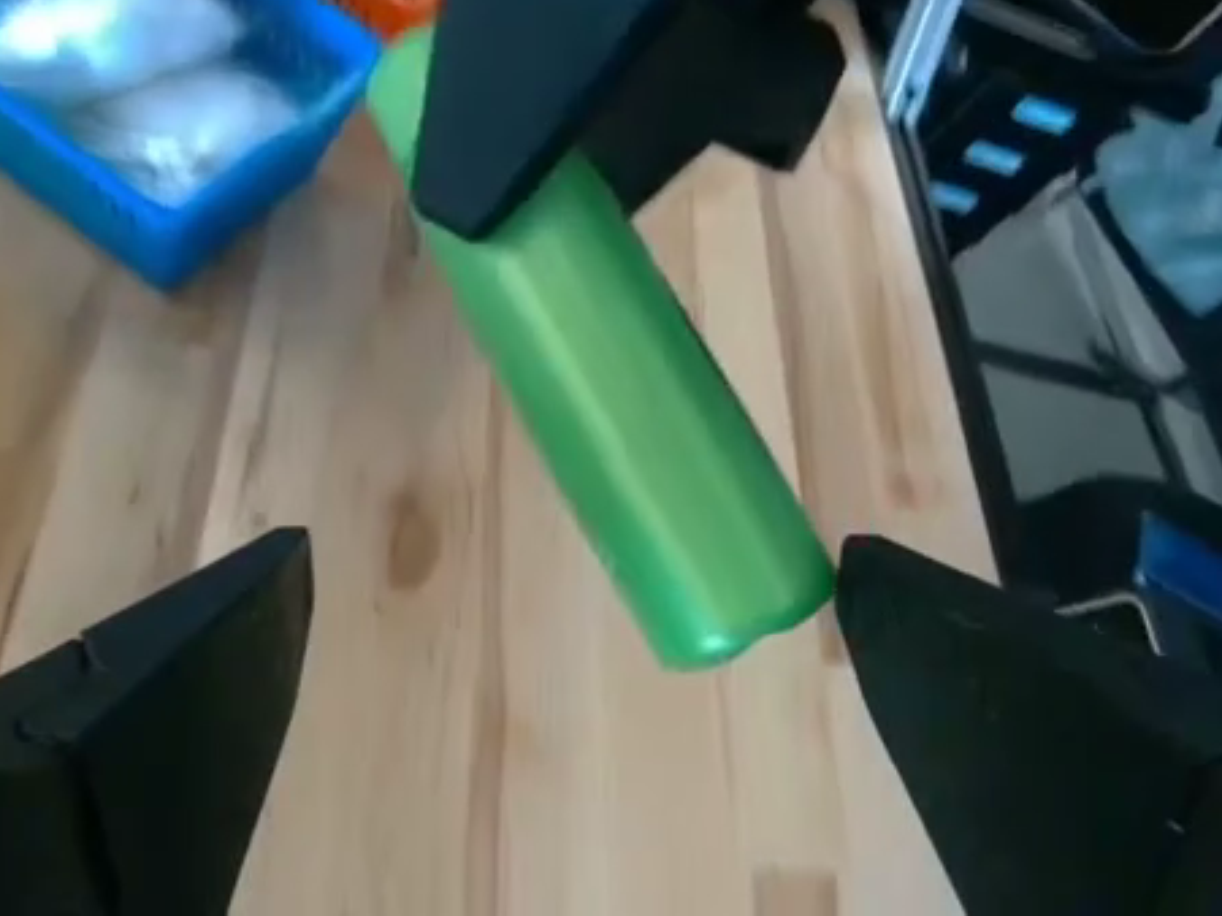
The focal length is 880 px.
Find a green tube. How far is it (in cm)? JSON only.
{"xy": [692, 518], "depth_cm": 11.1}
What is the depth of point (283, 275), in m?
0.319
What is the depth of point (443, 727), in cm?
26.4
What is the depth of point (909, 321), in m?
0.424
